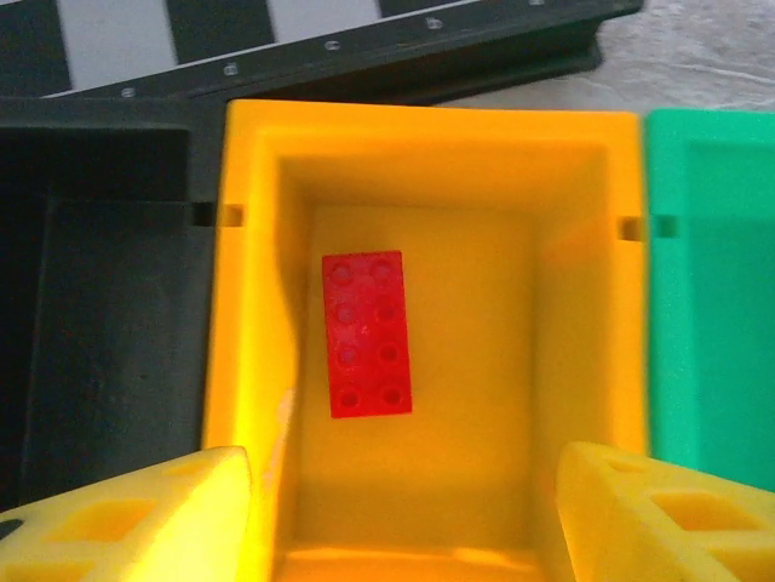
Operator: Would the black plastic bin at (97, 303) get closer to the centre if the camera's view shifted left?
Robot: yes
Operator: Drag the black plastic bin at (97, 303) horizontally toward the nearest side edge of the frame. Which of its sides is at the back, right or left?
Robot: right
